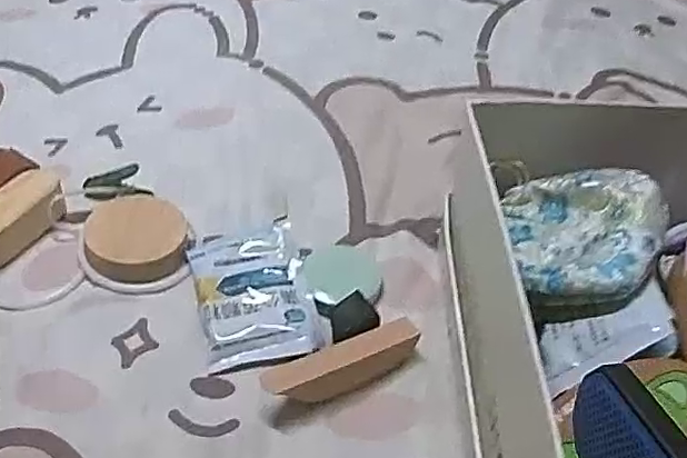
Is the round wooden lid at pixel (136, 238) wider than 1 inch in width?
yes
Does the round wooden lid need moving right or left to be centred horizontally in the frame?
right
